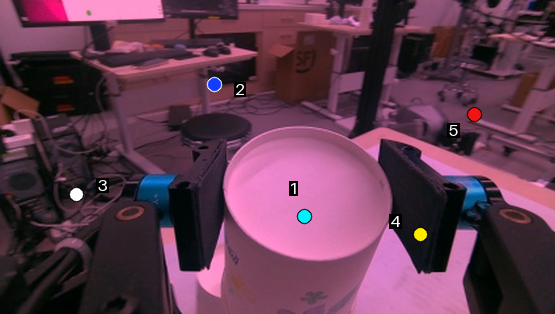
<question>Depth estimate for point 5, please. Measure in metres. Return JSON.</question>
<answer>{"value_m": 2.69}</answer>
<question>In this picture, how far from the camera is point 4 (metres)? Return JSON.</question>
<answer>{"value_m": 0.08}</answer>
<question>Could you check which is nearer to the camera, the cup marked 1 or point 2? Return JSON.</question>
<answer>{"value": "cup marked 1"}</answer>
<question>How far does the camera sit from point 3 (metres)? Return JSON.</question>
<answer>{"value_m": 1.38}</answer>
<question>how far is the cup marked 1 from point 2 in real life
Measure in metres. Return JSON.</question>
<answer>{"value_m": 2.77}</answer>
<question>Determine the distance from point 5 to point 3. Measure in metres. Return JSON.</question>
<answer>{"value_m": 3.21}</answer>
